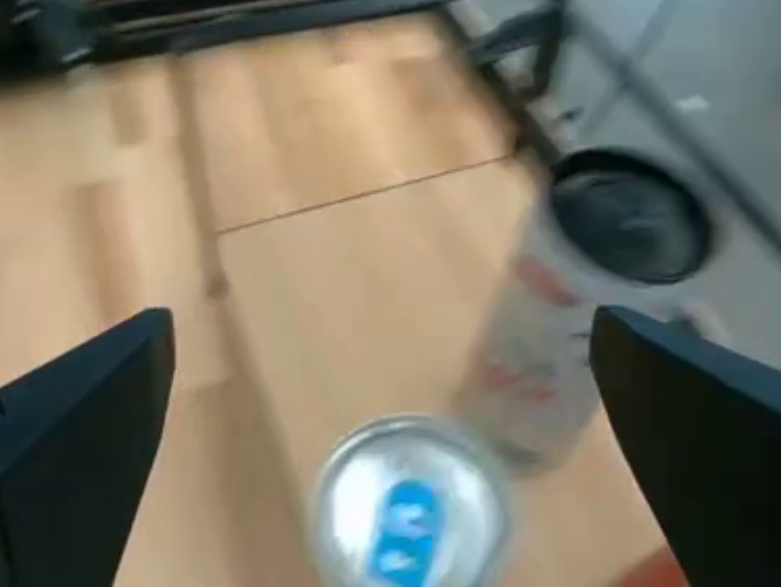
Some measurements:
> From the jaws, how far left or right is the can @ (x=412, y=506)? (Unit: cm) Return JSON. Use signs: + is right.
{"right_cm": 1.1}
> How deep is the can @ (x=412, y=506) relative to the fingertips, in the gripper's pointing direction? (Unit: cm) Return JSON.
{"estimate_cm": 3.9}
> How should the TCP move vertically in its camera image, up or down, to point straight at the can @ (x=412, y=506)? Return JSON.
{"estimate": "down"}
